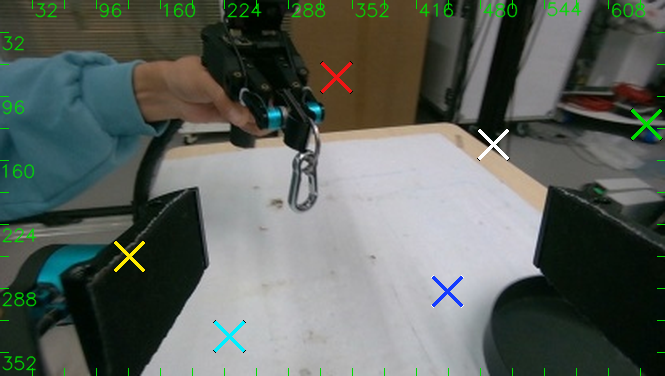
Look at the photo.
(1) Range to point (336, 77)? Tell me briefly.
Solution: Roughly 6.4 feet.
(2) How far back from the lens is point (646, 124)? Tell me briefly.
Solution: 7.2 feet or so.
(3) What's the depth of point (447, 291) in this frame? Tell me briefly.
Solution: 1.1 feet, roughly.
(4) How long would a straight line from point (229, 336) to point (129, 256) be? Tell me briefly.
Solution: Estimated: 0.9 feet.
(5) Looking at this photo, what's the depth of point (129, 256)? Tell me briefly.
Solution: It's 0.2 feet away.
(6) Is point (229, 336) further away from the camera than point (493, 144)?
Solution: no
